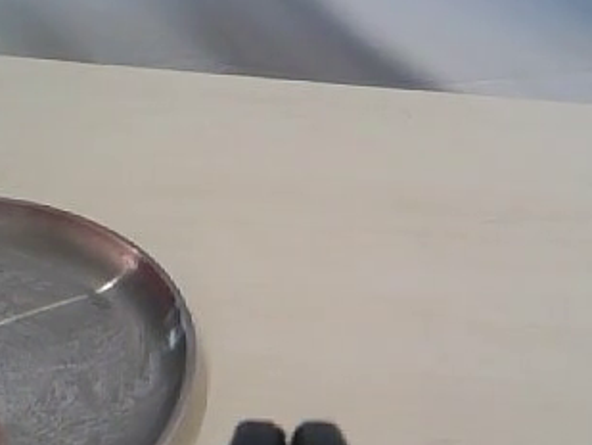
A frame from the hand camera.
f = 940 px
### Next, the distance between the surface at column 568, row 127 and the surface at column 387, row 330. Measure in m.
0.281 meters

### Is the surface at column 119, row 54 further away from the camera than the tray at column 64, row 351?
yes

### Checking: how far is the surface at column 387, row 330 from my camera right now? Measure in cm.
44.8 centimeters

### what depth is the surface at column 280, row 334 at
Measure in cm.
43.9 centimeters

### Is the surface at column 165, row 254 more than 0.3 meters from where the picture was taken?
yes

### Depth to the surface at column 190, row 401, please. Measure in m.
0.396 meters

